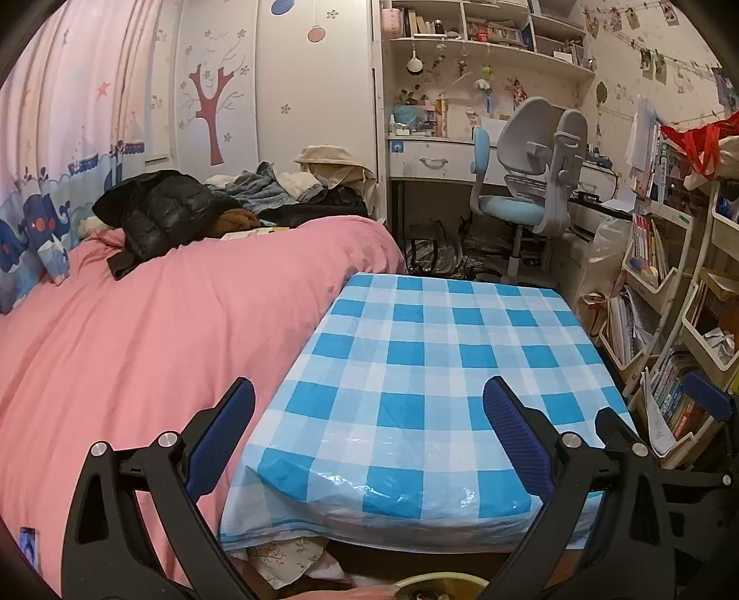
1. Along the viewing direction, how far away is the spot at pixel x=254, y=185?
around 107 centimeters
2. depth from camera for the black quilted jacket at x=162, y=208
around 76 centimeters
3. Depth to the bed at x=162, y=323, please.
around 39 centimeters
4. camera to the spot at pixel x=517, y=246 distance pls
around 113 centimeters
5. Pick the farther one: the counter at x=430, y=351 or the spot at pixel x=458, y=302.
the spot at pixel x=458, y=302
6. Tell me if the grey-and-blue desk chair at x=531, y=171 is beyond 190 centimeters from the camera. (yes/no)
no
